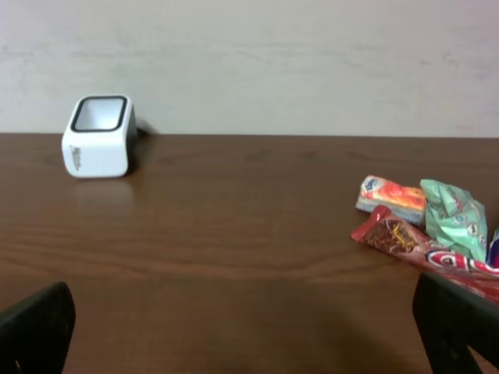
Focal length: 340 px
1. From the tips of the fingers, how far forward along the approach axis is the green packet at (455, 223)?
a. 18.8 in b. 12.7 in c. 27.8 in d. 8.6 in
d. 8.6 in
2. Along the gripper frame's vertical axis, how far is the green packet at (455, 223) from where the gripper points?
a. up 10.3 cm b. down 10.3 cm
b. down 10.3 cm
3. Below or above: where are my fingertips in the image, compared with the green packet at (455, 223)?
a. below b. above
a. below
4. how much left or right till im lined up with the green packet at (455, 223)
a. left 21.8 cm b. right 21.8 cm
b. right 21.8 cm
